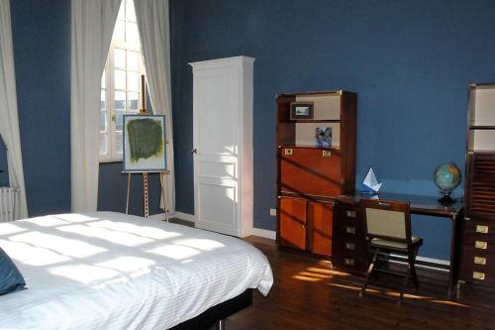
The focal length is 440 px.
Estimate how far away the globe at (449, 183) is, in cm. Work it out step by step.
Edges: (448, 162), (448, 204)
Physical span ≈ 36.9 cm
Span in pixels = 204 - 162 = 42 px
Distance = focal length * physical span / span in pixels = 440 * 36.9 / 42 = 386.6 cm
